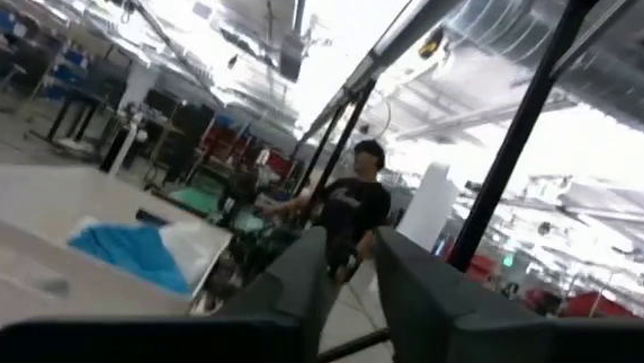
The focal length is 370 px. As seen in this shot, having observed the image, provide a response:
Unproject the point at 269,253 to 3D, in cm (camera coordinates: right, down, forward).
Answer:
(-9.3, 12.7, 64.6)

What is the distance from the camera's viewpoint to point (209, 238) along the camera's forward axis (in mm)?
693

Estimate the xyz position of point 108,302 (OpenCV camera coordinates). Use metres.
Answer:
(-0.205, 0.116, 0.346)

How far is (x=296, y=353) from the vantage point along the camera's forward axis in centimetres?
5.0

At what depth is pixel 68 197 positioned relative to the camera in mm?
608

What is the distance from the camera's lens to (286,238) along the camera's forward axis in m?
0.655

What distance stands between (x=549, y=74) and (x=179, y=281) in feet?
2.628

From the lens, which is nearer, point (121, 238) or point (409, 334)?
point (409, 334)

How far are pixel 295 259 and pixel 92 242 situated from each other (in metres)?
0.530

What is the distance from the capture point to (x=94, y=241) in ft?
1.658

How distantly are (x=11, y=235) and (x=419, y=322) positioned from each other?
415 millimetres

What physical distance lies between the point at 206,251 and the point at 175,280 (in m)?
0.124

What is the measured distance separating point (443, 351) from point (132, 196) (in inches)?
29.25

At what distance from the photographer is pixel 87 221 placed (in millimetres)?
673

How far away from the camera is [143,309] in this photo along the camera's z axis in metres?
0.348

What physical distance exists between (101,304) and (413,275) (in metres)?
0.369

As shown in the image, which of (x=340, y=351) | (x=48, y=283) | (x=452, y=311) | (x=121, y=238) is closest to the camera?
(x=452, y=311)

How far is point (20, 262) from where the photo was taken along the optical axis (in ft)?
1.128

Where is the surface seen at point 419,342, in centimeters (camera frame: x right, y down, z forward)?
(2.0, 3.2, 7.3)

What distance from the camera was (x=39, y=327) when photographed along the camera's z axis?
0.034 meters

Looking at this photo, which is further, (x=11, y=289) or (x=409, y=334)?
(x=11, y=289)

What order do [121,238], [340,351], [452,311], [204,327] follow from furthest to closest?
1. [340,351]
2. [121,238]
3. [452,311]
4. [204,327]

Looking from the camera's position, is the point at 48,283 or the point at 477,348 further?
the point at 48,283
